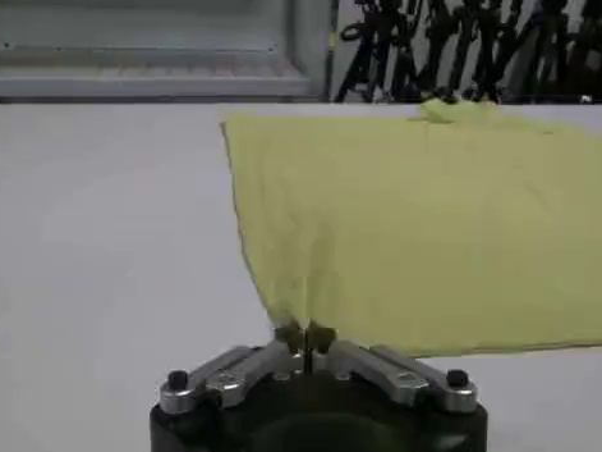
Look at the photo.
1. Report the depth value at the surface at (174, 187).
383 mm
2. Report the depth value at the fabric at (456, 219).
364 mm
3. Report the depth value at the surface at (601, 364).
234 mm
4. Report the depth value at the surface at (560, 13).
1303 mm
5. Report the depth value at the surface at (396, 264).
301 mm
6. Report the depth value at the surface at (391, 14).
1157 mm
